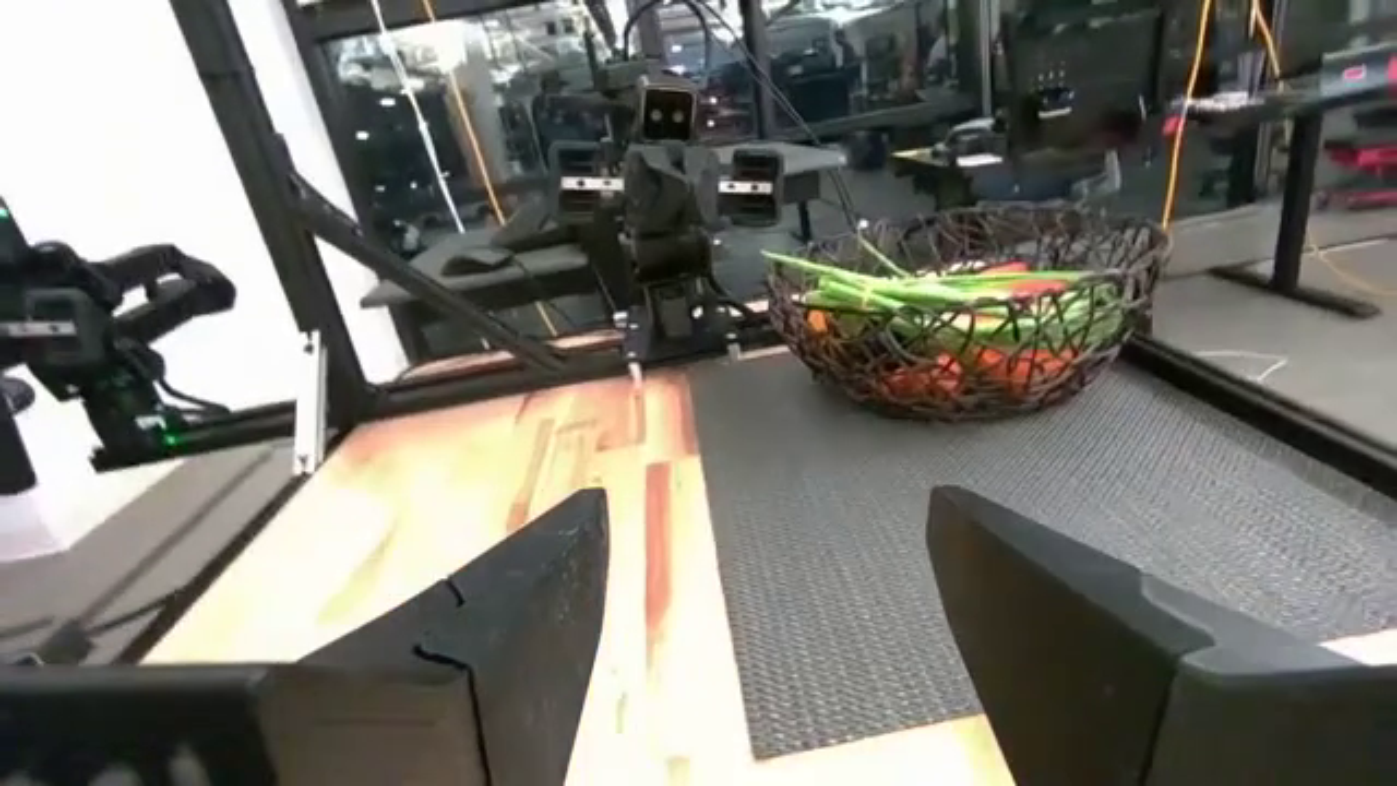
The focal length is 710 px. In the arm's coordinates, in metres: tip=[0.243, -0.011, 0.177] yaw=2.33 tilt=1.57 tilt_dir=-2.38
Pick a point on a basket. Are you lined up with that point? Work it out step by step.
Basket: at (983, 359)
Going straight down, the gripper lands: below the image
Offset right in the image ~ 0.161 m
Offset up in the image ~ 0.373 m
Image right, in the arm's axes = (cos(yaw), sin(yaw)) = (cos(2.33), sin(2.33)) = (-0.688, 0.725)
Image up, in the arm's axes = (-sin(yaw), cos(yaw)) = (-0.725, -0.688)
Move = offset right * image right + offset up * image up = 0.161 * (-0.688, 0.725) + 0.373 * (-0.725, -0.688) = (-0.381, -0.140) m
Goal = tip + move = (0.243, -0.011) + (-0.381, -0.140) = (-0.138, -0.151) m
Length of the move = sqrt((-0.381)**2 + (-0.140)**2) = 0.406 m
Lined up (within 0.02 m)? 0.406 >= 0.02, so no
